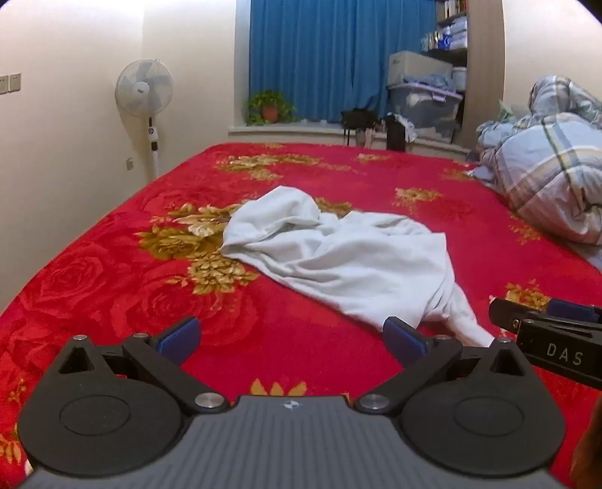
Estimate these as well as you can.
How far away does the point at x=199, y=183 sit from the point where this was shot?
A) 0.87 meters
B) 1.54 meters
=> A
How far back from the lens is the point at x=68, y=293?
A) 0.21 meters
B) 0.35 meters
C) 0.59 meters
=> B
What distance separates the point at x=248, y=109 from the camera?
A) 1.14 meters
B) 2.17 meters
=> B
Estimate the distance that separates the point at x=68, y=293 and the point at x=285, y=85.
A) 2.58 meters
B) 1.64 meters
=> A
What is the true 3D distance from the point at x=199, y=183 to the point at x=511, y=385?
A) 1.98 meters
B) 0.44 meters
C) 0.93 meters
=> C
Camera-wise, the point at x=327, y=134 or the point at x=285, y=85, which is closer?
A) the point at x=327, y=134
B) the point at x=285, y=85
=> A
